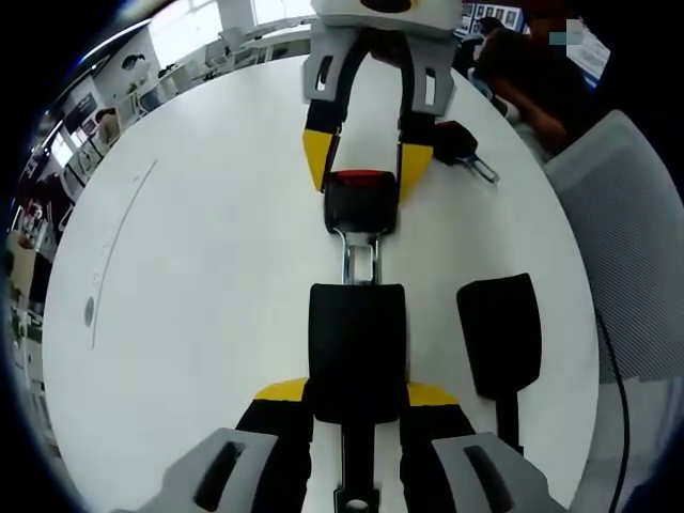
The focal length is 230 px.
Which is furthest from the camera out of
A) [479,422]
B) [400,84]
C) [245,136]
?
[400,84]

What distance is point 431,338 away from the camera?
14.3cm

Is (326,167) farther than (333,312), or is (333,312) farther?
(326,167)

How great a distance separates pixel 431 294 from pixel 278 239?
122 millimetres

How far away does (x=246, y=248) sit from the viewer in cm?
16.7

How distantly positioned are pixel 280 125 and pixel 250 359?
26.0 cm

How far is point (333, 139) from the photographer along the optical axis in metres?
0.14

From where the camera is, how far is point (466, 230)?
17.3cm

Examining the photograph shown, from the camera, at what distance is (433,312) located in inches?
5.89

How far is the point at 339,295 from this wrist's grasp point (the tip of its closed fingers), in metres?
0.05

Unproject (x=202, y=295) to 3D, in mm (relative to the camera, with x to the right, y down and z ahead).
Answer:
(-121, 18, 153)

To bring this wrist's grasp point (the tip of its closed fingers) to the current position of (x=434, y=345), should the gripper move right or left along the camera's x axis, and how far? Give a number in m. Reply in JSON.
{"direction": "right", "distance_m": 0.052}

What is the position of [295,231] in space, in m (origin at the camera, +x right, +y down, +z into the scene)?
(-0.045, -0.033, 0.172)

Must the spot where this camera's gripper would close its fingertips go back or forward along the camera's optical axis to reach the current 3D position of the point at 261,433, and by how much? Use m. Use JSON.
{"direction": "back", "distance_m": 0.057}

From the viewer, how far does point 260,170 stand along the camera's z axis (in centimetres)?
19.8

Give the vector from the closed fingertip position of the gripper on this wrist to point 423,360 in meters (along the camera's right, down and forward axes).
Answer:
(0.044, 0.000, 0.023)

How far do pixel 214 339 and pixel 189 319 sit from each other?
0.103ft

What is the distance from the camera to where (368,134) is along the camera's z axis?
216 millimetres

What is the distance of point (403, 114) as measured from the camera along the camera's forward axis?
122 millimetres

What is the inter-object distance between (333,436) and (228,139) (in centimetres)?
33.5

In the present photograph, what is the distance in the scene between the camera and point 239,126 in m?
0.23

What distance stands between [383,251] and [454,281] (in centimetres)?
5.9

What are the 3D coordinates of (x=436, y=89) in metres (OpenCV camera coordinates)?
(0.054, -0.119, 0.103)

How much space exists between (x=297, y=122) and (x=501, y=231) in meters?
0.26

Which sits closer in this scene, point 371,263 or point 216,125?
point 371,263

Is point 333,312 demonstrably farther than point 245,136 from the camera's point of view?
No

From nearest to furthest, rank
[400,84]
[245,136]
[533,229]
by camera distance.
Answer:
1. [533,229]
2. [245,136]
3. [400,84]
